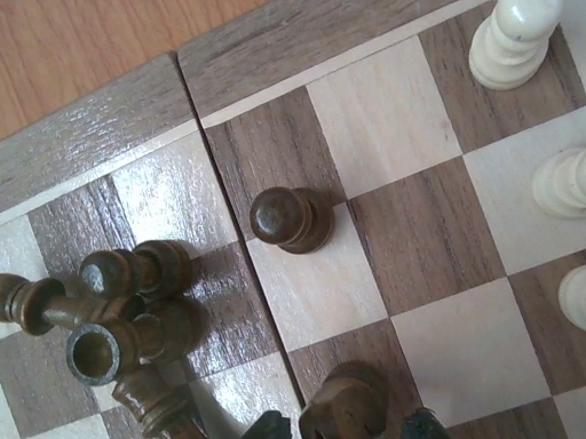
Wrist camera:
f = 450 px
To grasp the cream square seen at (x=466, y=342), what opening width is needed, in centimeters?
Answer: ~2.9 cm
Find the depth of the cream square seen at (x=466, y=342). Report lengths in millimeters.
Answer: ~108 mm
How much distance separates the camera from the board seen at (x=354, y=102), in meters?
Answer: ~0.109 m
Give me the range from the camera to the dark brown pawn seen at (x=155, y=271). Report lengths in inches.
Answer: ~4.2 in
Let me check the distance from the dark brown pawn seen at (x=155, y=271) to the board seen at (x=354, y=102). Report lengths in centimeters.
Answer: ~6.3 cm
